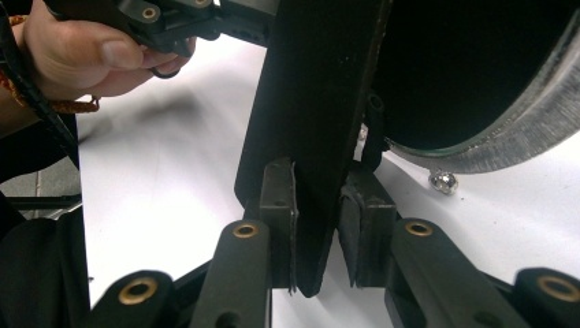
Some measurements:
When the spot at pixel [412, 167] and the flat black stand bar at [322, 103] are compared by camera distance, the farther is the spot at pixel [412, 167].
From the viewpoint of this photo, the spot at pixel [81, 17] is 14.9 centimetres away.
The spot at pixel [205, 155] is at a depth of 20.5 centimetres.
In this image, the depth of the small shiny metal ball at [442, 181] is roughly 14.8 centimetres.
The image puts the spot at pixel [168, 118] at a depth of 24.5 centimetres.
Taking depth into account, the small shiny metal ball at [442, 181] and the spot at pixel [168, 118] are 20.6 centimetres apart.
